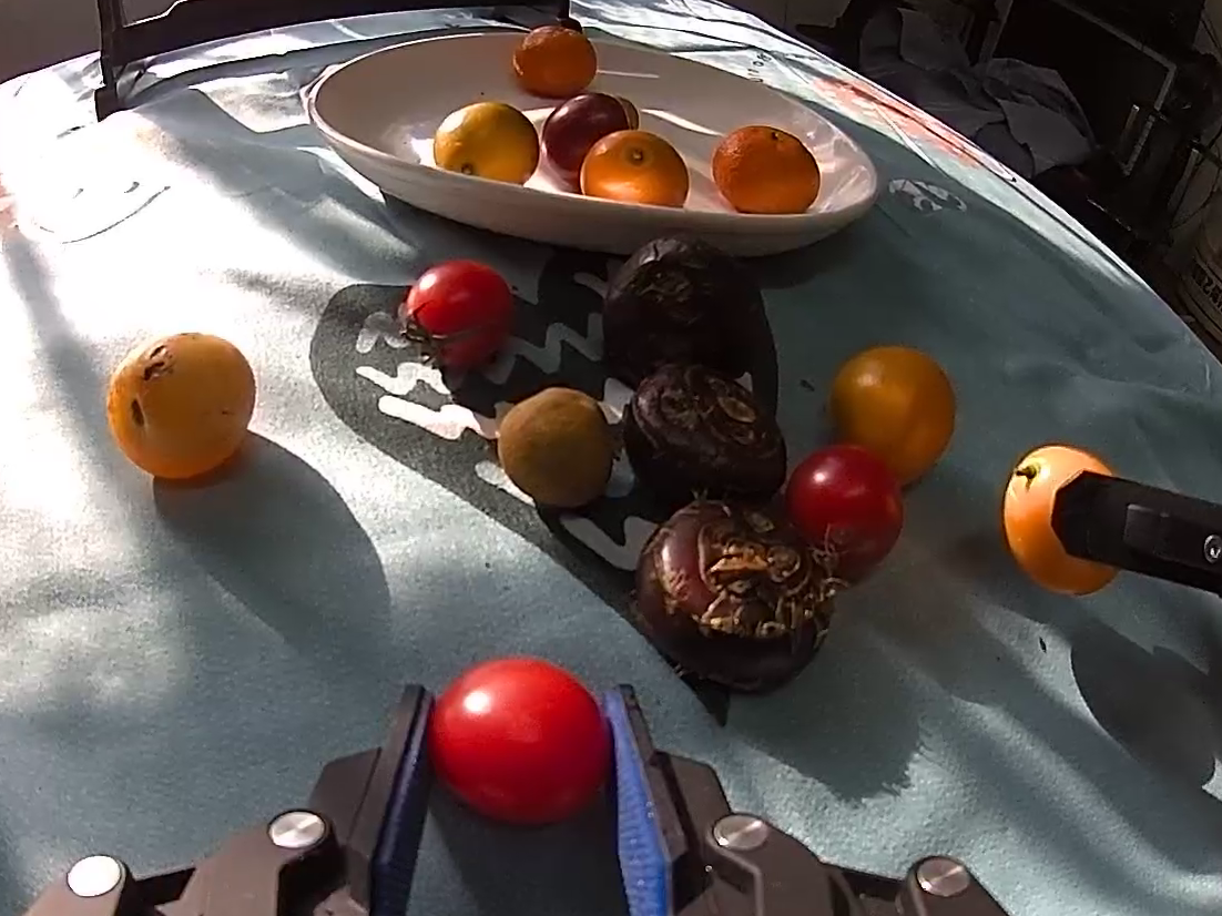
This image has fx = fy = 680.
Trimming the picture strip by strip from its bottom, does the red tomato at pixel (518, 734) survive longer than the small yellow fruit at pixel (180, 394)?
No

Measuring sideways from the white plate at pixel (383, 103), which edge of the frame, right or left, could a ruler reach only in the longest distance?
Right

Suppose the small yellow fruit at pixel (180, 394) is pushed on its right side, camera view. Does it slide toward the red tomato at pixel (518, 734)?
No

Going from the bottom of the image toward the top, which do you get to later: the small yellow fruit at pixel (180, 394) or the red tomato at pixel (518, 734)?
The small yellow fruit

If I put my fingers on the left side of the red tomato at pixel (518, 734), from the camera's view, are they between the red tomato at pixel (518, 734) and the small yellow fruit at pixel (180, 394)?
Yes

Once the photo is flipped top to bottom, which side of the frame holds the white plate at pixel (383, 103), right or left?
Left

